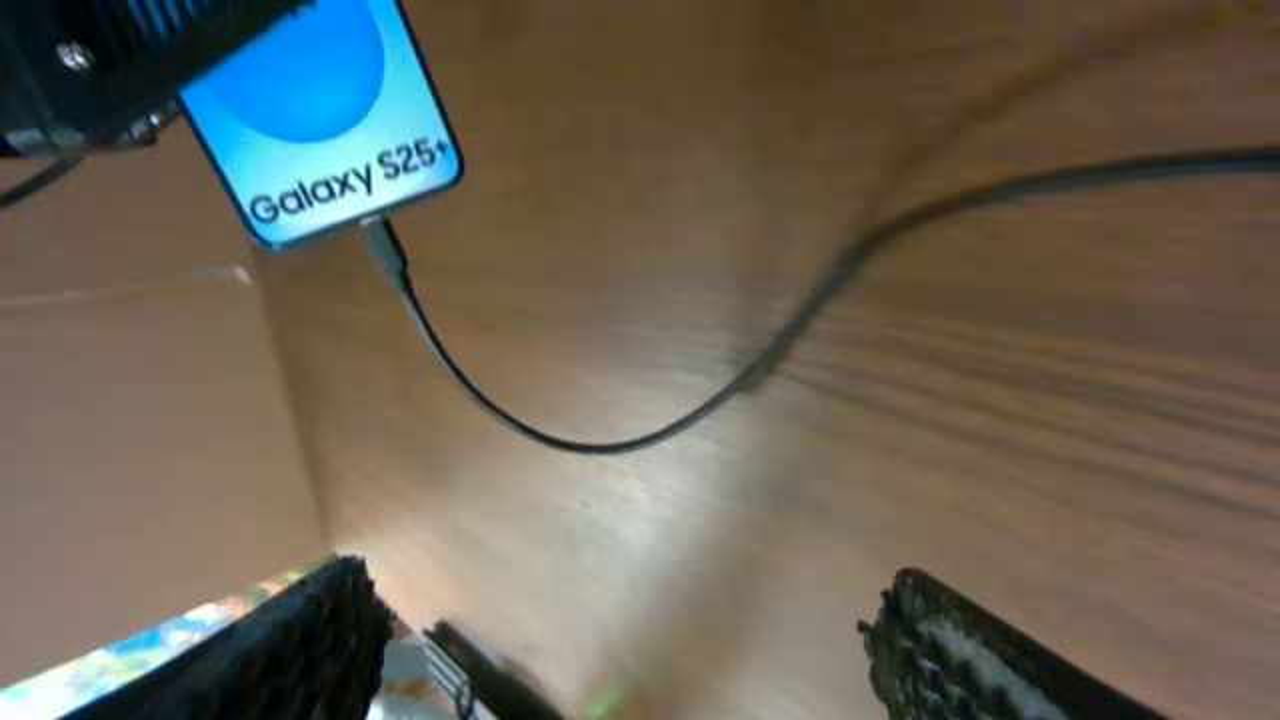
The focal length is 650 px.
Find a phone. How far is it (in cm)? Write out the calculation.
Location: (317, 121)
Opposite edges: (213, 162), (428, 75)
Size in the image = sqrt((428 - 213)^2 + (162 - 75)^2) = 232 px
Actual size ≈ 7.5 cm
Depth = focal length * actual size / size in the image = 650 * 7.5 / 232 = 21.0 cm
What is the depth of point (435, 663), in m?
0.605
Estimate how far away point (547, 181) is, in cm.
32.3
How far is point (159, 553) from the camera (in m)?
0.739
